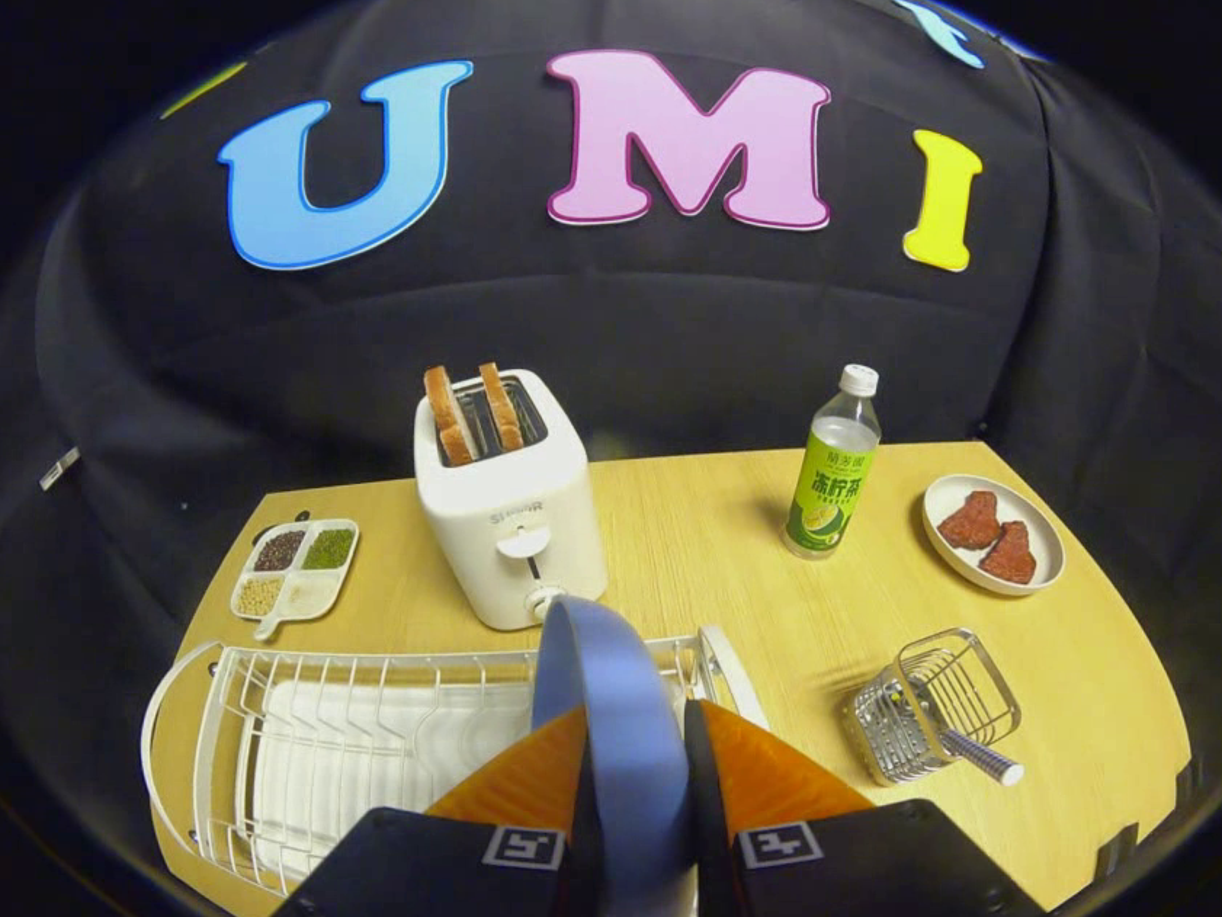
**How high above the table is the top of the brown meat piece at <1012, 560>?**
3 centimetres

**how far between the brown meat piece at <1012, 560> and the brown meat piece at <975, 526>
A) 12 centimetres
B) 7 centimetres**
B

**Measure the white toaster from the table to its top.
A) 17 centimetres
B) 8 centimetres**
A

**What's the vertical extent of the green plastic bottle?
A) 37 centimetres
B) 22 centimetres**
B

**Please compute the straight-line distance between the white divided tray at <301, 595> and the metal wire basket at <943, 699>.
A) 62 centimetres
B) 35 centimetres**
A

